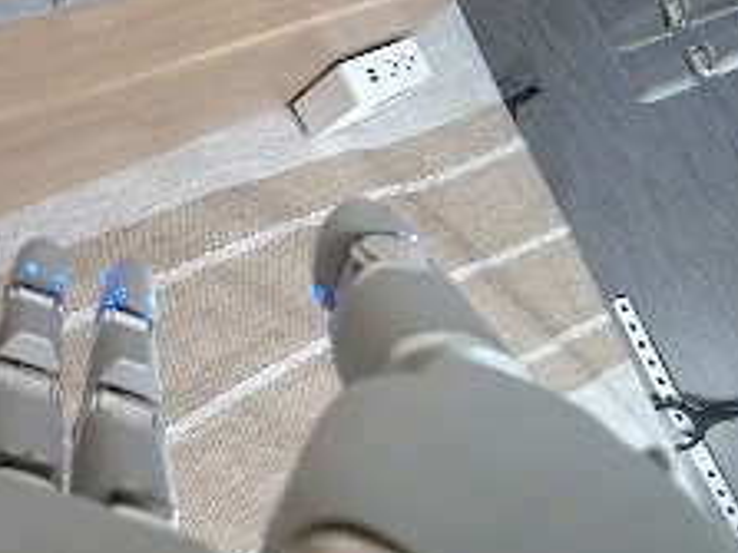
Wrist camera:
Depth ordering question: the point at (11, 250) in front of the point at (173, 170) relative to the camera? Yes
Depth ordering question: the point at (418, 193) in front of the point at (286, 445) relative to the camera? No
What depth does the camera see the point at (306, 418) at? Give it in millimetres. 685
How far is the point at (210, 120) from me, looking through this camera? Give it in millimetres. 676
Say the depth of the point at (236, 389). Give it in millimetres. 640
